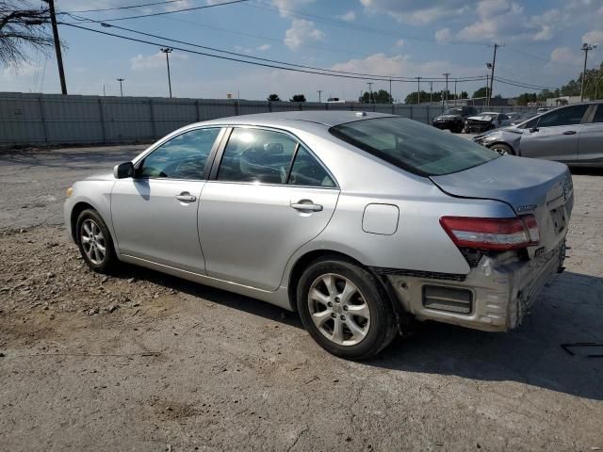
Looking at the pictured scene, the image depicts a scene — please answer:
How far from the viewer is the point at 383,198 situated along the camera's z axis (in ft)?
9.79

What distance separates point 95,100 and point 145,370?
27.4 m

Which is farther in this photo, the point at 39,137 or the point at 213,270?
the point at 39,137

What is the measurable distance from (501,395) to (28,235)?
625 centimetres

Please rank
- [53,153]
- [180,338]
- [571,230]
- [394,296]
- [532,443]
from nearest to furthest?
[532,443]
[394,296]
[180,338]
[571,230]
[53,153]

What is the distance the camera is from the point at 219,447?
8.32 ft

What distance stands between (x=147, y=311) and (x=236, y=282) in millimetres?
975

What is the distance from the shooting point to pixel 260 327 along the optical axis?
389 cm

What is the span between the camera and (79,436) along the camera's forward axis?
264 centimetres

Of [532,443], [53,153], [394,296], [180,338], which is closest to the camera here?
[532,443]

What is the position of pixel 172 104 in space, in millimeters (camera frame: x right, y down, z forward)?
(-7984, -7516, 31047)

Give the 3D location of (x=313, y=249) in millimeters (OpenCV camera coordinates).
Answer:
(76, 149, 3230)

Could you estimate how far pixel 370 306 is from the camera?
10.1 ft

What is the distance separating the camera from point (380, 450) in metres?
2.46

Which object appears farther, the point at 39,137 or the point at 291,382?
the point at 39,137

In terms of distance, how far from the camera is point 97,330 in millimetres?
3936

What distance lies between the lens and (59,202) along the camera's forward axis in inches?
363

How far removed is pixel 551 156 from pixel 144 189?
30.7 feet

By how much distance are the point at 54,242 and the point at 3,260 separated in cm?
79

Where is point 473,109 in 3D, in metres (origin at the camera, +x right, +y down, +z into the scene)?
(12.16, -8.23, 35.38)

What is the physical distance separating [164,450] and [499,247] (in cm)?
203

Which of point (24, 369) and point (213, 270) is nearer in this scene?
point (24, 369)

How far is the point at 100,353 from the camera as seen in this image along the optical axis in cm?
354
